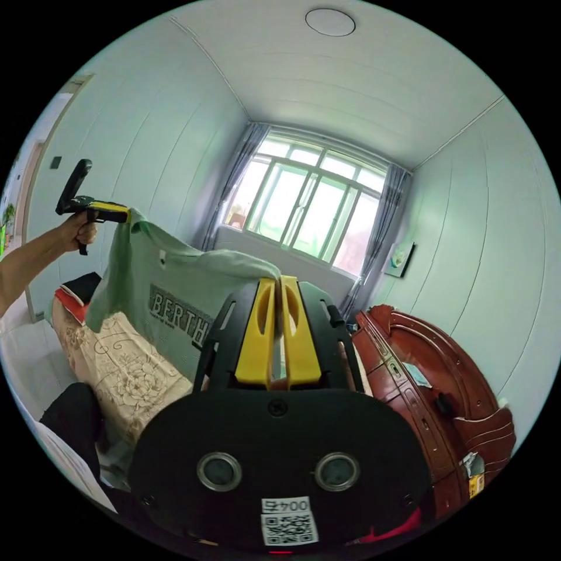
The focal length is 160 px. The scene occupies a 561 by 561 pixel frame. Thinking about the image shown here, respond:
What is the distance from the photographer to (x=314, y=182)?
224.4cm

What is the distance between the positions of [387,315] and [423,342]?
61.0cm

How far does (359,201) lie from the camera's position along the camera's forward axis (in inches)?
84.88

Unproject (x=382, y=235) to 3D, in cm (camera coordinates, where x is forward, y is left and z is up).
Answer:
(203.9, -145.5, 71.4)

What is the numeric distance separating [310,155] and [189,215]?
84.39 inches

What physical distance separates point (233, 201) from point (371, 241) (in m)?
2.373

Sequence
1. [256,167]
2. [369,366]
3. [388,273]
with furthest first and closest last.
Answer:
[256,167]
[388,273]
[369,366]

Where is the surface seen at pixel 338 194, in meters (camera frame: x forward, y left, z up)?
(2.223, -0.870, 1.399)

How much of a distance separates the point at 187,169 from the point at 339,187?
7.314 feet

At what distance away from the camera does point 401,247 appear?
5.692ft

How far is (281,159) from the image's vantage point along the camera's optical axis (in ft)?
7.300

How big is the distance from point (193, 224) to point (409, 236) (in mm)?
3098

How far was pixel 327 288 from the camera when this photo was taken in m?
2.391

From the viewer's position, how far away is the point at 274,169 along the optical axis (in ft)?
7.601

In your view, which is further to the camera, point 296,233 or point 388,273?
point 296,233

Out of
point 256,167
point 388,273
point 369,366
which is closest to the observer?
point 369,366

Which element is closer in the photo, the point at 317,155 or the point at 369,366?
the point at 369,366

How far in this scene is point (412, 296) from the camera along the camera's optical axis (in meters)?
1.295

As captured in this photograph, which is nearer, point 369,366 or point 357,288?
point 369,366

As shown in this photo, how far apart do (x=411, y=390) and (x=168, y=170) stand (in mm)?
3065

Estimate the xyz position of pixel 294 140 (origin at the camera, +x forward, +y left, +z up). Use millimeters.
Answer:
(2063, -210, 2381)

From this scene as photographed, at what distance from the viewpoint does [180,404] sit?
0.139 ft

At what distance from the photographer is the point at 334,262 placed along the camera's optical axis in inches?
95.08
